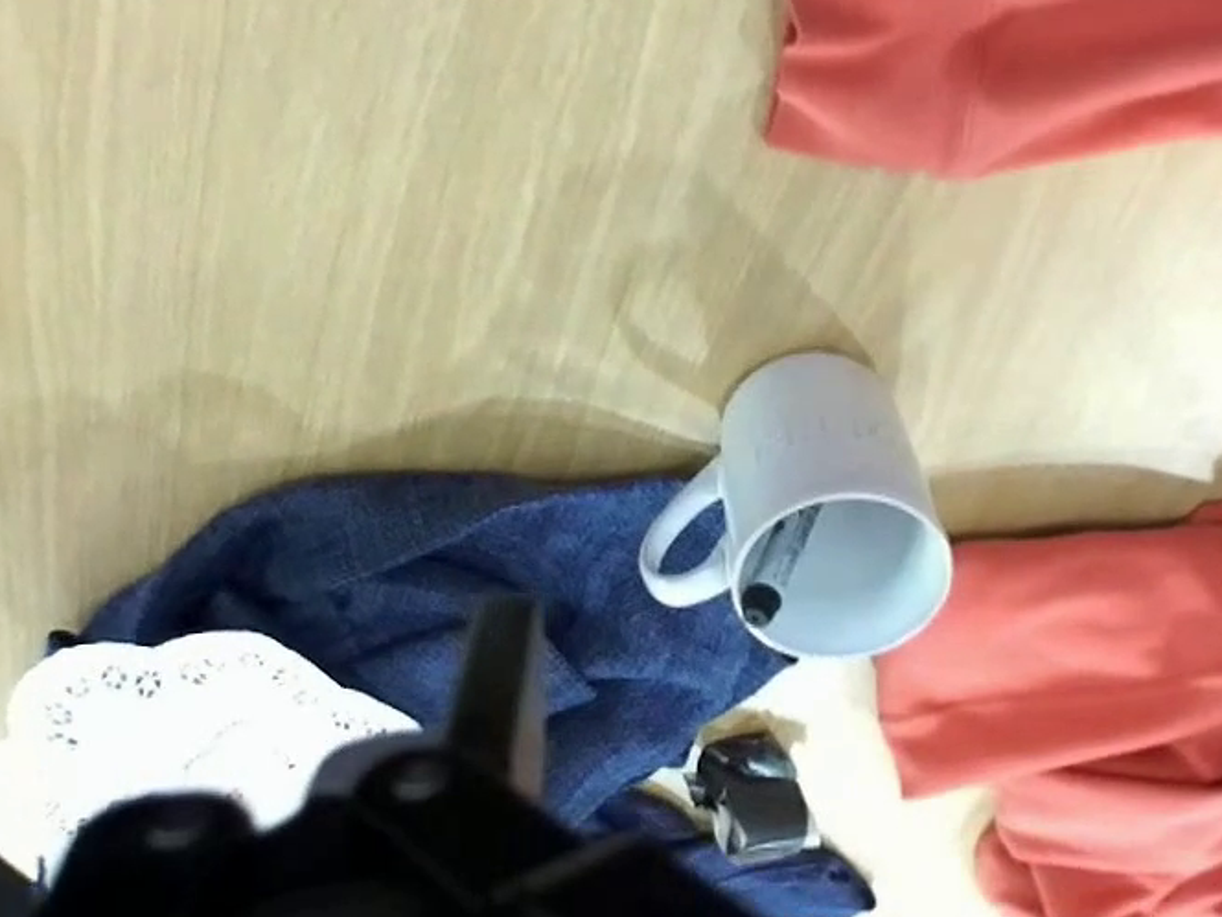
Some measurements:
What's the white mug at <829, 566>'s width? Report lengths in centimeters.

Around 11.4 cm across.

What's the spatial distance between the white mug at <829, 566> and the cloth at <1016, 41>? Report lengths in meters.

It's about 0.233 m.

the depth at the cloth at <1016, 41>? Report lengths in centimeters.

Around 52.4 cm.

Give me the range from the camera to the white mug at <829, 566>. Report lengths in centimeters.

I'd say 60.9 cm.

